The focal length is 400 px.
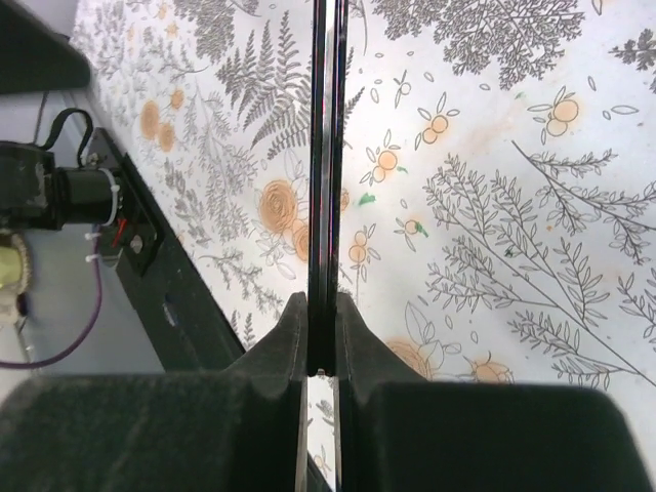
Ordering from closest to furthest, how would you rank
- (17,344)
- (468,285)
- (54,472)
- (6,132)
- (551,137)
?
(54,472)
(551,137)
(468,285)
(6,132)
(17,344)

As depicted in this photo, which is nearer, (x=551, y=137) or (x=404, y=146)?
(x=551, y=137)

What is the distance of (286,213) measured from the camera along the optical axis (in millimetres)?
298

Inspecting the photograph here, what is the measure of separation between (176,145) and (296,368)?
0.360 metres

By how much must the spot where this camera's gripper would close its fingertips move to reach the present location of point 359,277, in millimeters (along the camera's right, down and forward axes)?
(21, -2, 110)

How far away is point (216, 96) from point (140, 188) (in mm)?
158

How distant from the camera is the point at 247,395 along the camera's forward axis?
0.038m

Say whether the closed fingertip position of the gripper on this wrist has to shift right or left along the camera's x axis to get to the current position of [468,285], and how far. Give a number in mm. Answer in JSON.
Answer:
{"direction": "right", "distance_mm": 76}

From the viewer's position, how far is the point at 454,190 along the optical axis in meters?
0.216

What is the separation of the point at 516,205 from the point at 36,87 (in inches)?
8.04

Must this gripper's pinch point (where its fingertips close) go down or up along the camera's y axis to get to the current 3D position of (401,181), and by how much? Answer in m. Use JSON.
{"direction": "up", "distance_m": 0.059}

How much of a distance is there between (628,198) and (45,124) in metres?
0.763

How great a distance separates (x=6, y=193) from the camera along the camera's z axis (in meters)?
0.353

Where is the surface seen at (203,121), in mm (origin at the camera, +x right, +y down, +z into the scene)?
(-111, -115, 358)

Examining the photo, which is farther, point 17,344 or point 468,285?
point 17,344

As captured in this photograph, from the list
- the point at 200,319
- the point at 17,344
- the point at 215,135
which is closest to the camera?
the point at 215,135

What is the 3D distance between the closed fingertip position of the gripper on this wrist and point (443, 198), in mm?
107

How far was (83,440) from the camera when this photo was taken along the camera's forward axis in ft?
0.102

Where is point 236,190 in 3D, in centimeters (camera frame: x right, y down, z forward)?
(-7.6, -5.0, 33.3)

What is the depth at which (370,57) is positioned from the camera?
246mm

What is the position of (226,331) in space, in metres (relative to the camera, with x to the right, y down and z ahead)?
(-0.090, 0.071, 0.353)

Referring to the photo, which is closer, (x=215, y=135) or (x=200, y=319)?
(x=215, y=135)

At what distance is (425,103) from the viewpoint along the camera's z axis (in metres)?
0.224

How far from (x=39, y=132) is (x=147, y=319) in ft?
1.441

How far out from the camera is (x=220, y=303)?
1.163ft

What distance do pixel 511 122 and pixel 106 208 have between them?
0.413 metres

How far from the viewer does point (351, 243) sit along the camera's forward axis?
0.262 m
